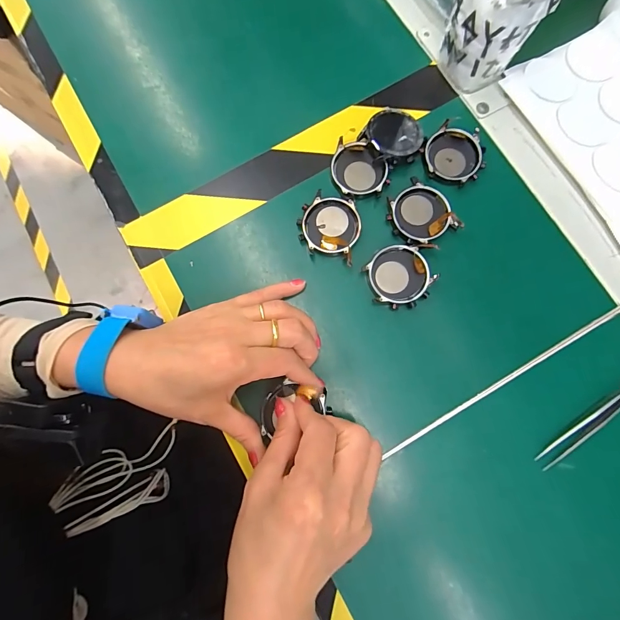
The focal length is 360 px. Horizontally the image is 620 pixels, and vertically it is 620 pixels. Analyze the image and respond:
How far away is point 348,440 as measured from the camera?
0.212 meters

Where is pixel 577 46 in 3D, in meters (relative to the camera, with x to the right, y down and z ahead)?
(0.230, -0.226, 0.310)

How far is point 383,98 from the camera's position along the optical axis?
12.16 inches

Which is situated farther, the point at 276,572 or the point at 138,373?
the point at 138,373

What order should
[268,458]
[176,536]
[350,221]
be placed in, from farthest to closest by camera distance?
[176,536]
[350,221]
[268,458]

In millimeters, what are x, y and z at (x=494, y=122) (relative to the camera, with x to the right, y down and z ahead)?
(154, -156, 301)

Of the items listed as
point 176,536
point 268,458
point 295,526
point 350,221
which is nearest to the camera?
point 295,526

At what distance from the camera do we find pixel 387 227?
11.06 inches

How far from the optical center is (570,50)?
0.310m

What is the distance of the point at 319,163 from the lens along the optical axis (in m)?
0.304

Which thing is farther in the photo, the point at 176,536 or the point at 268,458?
the point at 176,536

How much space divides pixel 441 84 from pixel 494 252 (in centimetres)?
15.3

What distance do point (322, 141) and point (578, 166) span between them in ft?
0.675

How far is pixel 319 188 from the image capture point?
0.928 ft

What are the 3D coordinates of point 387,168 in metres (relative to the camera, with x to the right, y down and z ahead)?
(0.061, -0.112, 0.285)

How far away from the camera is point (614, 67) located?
30.4 cm

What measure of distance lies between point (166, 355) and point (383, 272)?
16.3 centimetres

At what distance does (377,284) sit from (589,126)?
220mm

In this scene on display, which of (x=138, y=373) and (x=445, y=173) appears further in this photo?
(x=445, y=173)

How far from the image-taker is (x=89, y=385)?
0.223 m

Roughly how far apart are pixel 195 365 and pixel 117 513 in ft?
0.695

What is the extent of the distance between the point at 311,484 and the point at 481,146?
0.922 ft

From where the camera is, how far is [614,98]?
300 mm
